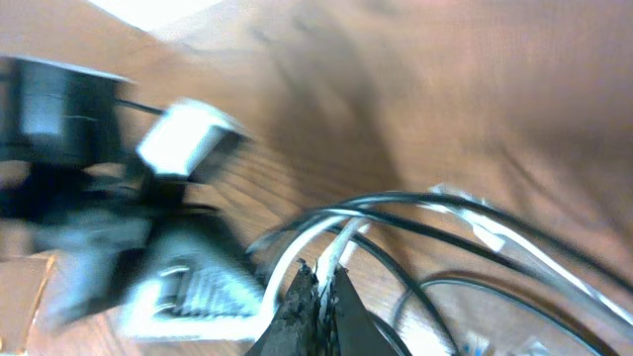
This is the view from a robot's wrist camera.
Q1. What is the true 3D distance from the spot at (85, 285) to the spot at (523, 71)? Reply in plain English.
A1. approx 12.2 inches

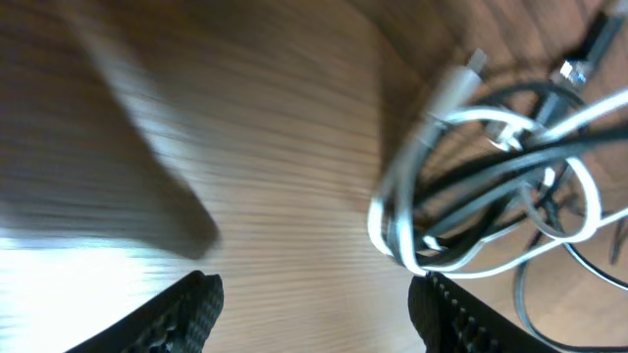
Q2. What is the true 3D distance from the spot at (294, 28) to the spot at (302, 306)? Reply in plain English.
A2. approx 5.0 inches

